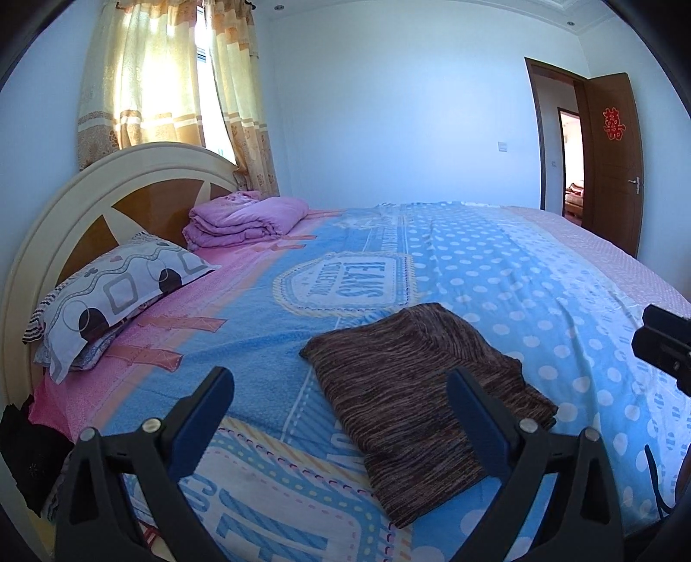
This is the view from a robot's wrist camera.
Does the camera see pixel (360, 145) from a shorter distance than the folded pink quilt? (Use NOT_FOUND if it's out of view.) No.
How far does the camera sit from the patterned pillow located at (117, 294) (centimetres)? No need to be exact. Leave out the unit. (Use NOT_FOUND if it's out of view.) 45
